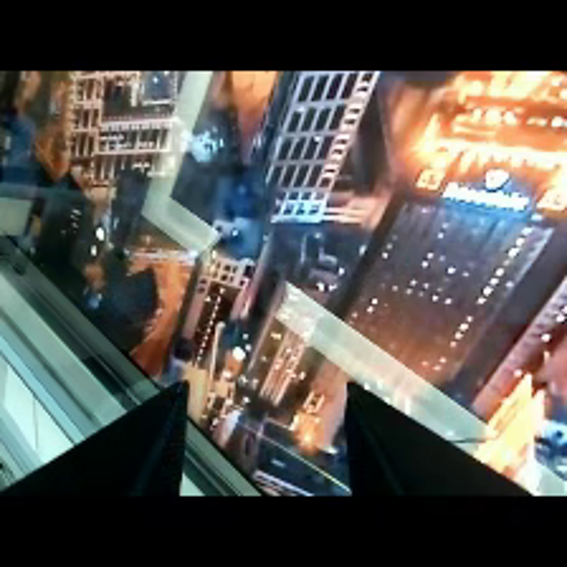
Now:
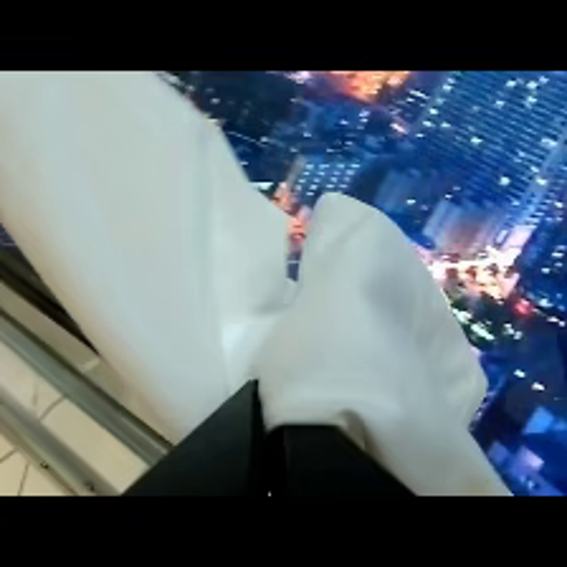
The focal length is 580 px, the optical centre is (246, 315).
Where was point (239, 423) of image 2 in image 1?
on the gripper
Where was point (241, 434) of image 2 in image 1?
on the gripper
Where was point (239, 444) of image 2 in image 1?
on the gripper
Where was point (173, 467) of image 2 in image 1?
on the gripper
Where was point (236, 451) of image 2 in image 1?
on the gripper
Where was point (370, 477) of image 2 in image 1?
on the gripper
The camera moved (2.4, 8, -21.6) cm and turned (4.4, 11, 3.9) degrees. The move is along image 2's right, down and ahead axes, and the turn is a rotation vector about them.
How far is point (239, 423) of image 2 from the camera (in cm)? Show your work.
Match in image 1: it moves with the camera, so can't triangulate
Depth by eye ≈ 13.2 cm
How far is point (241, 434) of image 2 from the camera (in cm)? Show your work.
Match in image 1: it moves with the camera, so can't triangulate
Depth by eye ≈ 12.7 cm
